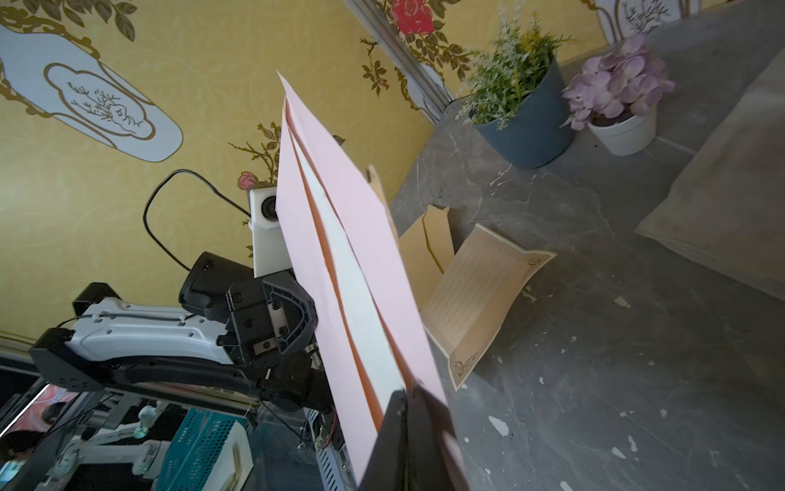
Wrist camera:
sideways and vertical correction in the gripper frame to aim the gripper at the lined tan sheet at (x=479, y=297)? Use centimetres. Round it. In the tool frame, pointing the fingers straight at the lined tan sheet at (x=479, y=297) calls for a shift of 12 centimetres right and 16 centimetres down.
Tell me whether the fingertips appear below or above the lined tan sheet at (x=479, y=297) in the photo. The fingertips appear below the lined tan sheet at (x=479, y=297) in the photo.
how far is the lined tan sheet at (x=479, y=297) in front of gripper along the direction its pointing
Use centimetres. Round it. The lined tan sheet at (x=479, y=297) is 28 centimetres ahead.
